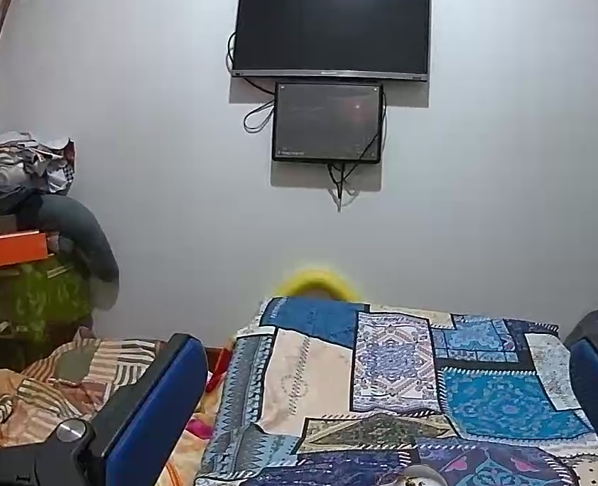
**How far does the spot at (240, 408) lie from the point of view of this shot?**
71.2 cm

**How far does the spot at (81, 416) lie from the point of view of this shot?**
86.2 cm

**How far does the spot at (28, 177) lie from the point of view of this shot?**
146.6 cm

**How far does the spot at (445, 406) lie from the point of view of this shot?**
74.5 cm

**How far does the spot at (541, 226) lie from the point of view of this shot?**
155.8 cm

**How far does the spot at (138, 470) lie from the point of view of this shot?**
8.6 cm

